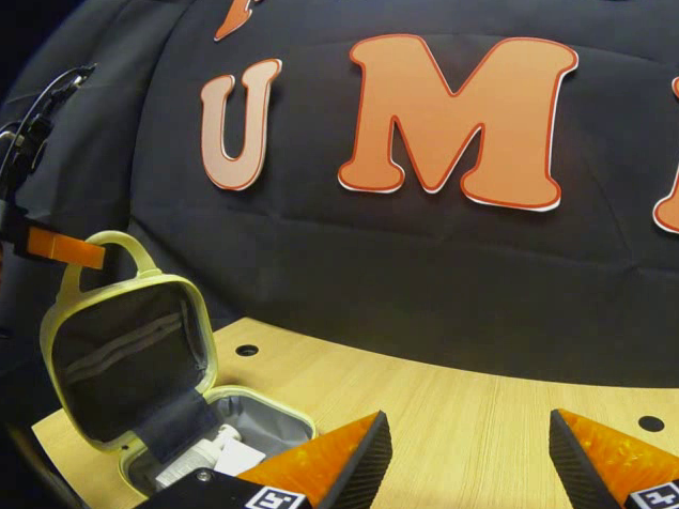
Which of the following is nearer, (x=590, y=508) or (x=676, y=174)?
(x=590, y=508)

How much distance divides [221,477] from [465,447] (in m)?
0.443

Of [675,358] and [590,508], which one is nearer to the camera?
[590,508]

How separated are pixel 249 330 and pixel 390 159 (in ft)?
1.863

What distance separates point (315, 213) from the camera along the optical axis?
24.39 inches

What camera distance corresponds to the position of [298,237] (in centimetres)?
66.0

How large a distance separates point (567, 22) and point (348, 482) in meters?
0.602

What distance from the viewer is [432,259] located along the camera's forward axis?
21.02 inches

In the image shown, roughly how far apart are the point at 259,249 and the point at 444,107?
0.483m

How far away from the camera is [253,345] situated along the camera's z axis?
0.743 meters

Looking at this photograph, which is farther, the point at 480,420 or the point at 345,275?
the point at 345,275

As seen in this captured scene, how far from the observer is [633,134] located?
0.309 metres

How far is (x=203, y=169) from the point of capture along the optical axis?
74.4cm

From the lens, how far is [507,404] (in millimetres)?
472

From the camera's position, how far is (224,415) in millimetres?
456

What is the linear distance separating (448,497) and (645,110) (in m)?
0.654

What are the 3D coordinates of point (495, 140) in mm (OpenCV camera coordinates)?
(205, -186, 418)

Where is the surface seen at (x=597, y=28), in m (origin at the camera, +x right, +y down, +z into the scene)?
(0.316, -0.394, 0.282)

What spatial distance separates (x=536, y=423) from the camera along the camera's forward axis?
1.343ft

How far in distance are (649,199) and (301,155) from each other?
57.6 cm

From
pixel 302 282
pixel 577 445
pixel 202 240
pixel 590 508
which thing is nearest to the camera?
pixel 590 508

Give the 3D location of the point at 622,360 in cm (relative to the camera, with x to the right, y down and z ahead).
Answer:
(47.6, 21.7, 41.4)

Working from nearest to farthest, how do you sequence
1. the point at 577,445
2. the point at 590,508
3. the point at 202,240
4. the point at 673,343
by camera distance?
the point at 590,508, the point at 577,445, the point at 673,343, the point at 202,240
